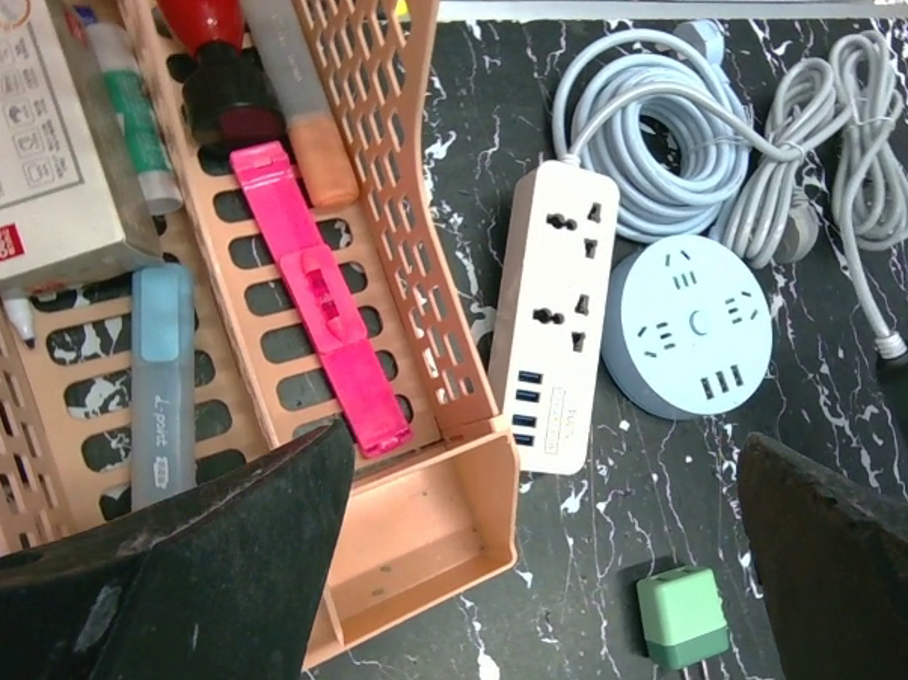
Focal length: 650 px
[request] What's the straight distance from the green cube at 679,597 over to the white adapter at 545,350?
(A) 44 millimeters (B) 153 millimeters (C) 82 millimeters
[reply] B
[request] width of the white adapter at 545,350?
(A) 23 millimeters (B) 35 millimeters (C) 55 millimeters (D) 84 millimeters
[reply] C
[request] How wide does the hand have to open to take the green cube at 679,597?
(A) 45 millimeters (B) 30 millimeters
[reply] A
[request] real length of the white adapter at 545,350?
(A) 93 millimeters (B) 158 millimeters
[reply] B
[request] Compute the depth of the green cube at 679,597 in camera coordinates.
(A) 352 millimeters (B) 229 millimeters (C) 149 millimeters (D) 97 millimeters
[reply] A
